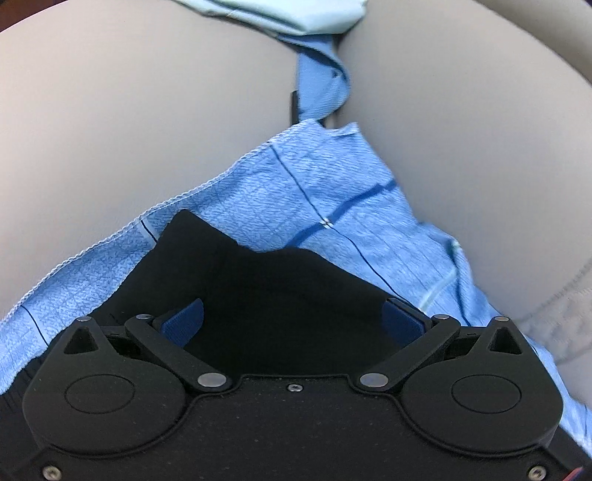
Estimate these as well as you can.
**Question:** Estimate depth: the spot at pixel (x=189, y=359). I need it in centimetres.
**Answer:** Approximately 6.7 centimetres.

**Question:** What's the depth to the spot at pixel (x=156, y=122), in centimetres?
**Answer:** Approximately 14.8 centimetres.

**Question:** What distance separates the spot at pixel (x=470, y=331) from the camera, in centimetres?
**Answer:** Approximately 8.0 centimetres.

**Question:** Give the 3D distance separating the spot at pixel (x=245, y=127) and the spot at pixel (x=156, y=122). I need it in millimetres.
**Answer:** Approximately 63 millimetres.

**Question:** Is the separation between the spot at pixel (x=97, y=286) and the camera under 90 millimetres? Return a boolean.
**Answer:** False

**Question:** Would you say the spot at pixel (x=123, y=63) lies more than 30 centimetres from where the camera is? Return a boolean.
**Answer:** False

